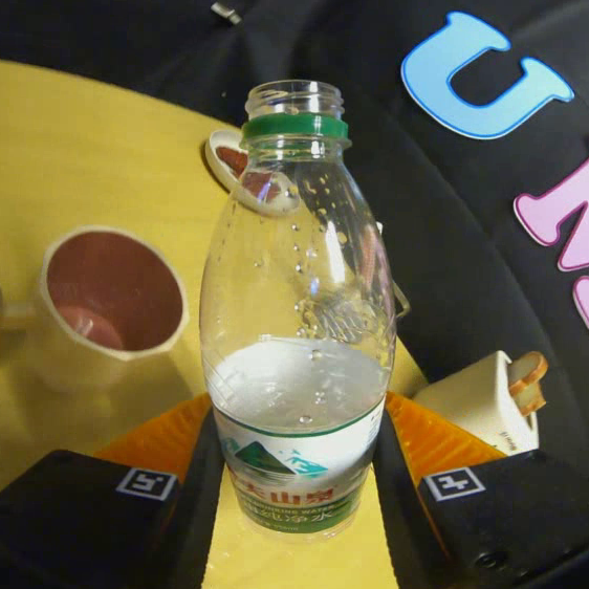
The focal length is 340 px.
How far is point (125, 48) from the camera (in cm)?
65.7
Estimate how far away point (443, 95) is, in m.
0.568
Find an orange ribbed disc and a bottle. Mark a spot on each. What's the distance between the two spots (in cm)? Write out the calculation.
Orange ribbed disc: pixel (164, 435), depth: about 9.7 cm
Bottle: pixel (297, 324), depth: about 8.9 cm
Offset in the image plane: about 7.0 cm
Depth offset = 9.7 - 8.9 = 0.8 cm
Straight-line distance = sqrt(offset in the image plane^2 + depth offset^2) = sqrt(7.0^2 + 0.8^2) = 7.0 cm
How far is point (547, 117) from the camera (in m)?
0.468
